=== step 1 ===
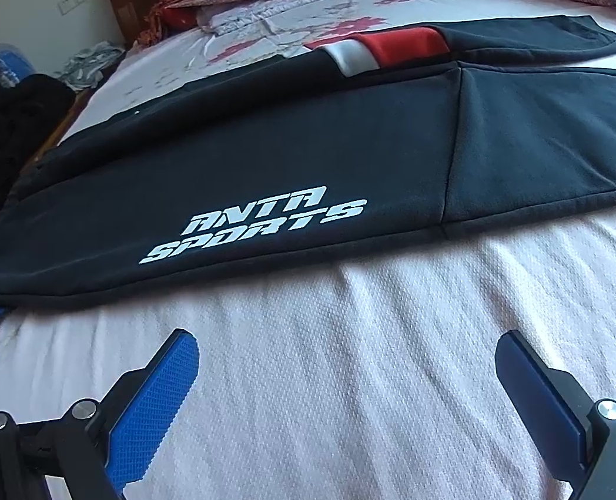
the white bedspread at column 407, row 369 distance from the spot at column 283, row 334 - 60 millimetres
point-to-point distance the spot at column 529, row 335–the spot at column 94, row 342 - 240 millimetres
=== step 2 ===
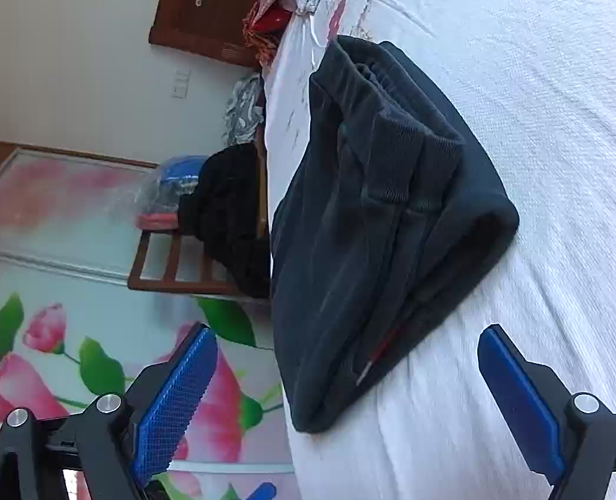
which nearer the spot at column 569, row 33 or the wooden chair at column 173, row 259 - The spot at column 569, row 33
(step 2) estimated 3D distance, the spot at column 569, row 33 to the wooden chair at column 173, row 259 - 1411 millimetres
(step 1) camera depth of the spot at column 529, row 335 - 129 millimetres
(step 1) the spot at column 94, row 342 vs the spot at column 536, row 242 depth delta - 38 millimetres
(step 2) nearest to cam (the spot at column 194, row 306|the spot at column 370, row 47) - The spot at column 370, row 47
